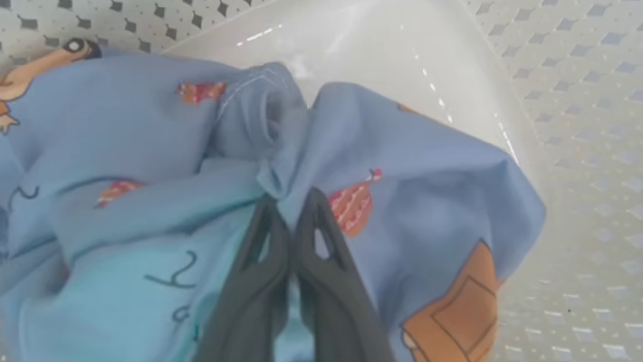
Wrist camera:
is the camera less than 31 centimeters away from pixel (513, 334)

Yes.

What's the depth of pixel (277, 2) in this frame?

Looks like 22.6 centimeters.

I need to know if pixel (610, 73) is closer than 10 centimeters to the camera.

No.

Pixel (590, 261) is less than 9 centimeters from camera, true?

No.

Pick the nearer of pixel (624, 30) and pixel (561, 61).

Pretty sure it's pixel (624, 30).

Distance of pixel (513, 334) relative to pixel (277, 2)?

Roughly 19.3 centimeters in a straight line.

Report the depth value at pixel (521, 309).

20.5 centimeters, roughly.

